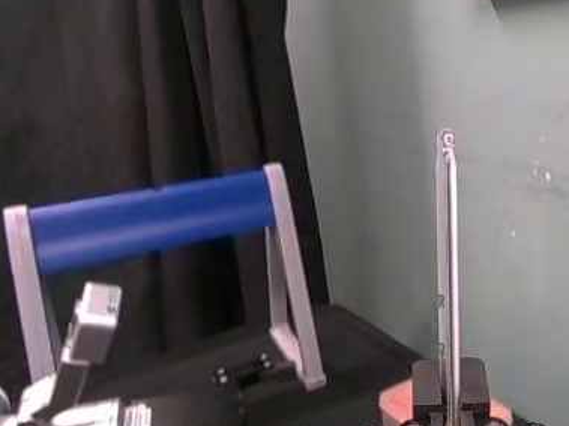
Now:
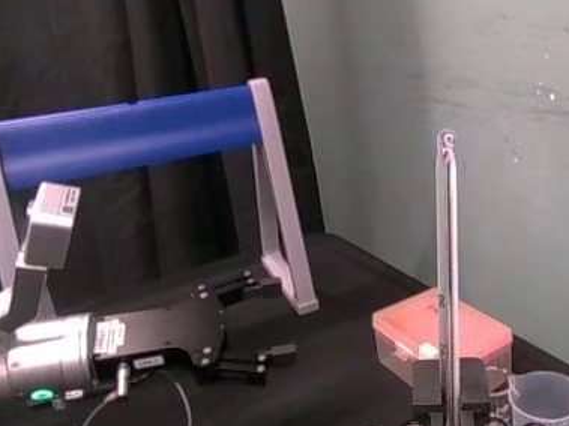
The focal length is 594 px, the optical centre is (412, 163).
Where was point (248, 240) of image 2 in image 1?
[255, 311]
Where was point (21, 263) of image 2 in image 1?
[67, 358]
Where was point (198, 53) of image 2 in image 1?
[211, 127]
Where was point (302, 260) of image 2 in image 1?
[311, 334]
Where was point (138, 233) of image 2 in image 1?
[145, 299]
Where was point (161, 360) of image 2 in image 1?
out of view
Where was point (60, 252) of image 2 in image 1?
[102, 349]
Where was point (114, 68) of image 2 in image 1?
[129, 139]
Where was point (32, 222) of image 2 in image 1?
[80, 322]
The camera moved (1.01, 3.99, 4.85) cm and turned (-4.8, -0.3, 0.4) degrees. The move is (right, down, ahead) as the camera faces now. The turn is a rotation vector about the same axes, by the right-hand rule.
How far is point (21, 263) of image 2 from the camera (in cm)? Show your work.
Match in image 1: (67, 358)
Lens distortion: small
Corrected for the turn = (67, 358) rotated by (4.8, 0.3, -0.4) degrees = (80, 306)
Disparity in x = 80 - 21 = 59 px
Pixels from centre = 80 - 412 = -332 px
Depth = (focal length * move right - pixels from centre * move ahead) / disparity = (594 * 1.01 - (-332) * 4.85) / 59 = (599.94 - (-1610.2)) / 59 = 2210.14 / 59 = 37.5 cm
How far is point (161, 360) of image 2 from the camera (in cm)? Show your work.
Match in image 1: out of view, so can't triangulate
Depth by eye ~ 45.7 cm
